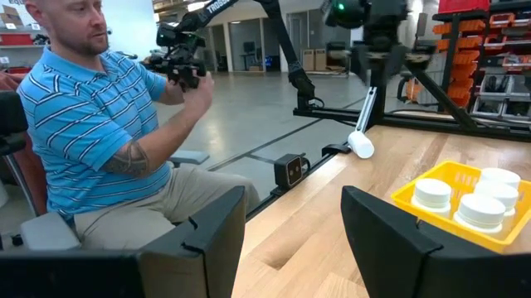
Sweeping right in the camera image, does the gripper travel away from or toward the pill bottle near <499, 190>? Answer: Toward
Which side of the shallow bright-yellow plastic basket near <460, 175> would you tap to send it away from the middle of the picture, right or left? Answer: Left
